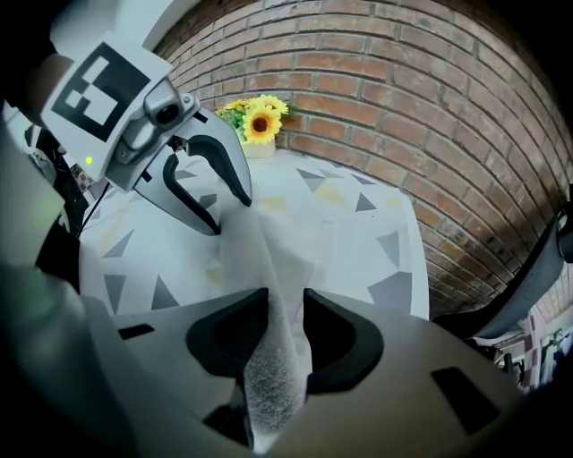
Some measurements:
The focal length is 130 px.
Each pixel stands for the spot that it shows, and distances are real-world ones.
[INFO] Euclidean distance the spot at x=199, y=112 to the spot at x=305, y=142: 34 cm
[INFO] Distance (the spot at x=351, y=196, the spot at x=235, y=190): 22 cm
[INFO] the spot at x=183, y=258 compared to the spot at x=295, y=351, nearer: the spot at x=295, y=351
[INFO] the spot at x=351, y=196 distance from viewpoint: 26 cm
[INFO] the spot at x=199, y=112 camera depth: 9 cm
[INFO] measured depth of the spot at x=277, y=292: 13 cm
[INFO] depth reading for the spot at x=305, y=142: 37 cm
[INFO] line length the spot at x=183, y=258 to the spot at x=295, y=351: 16 cm
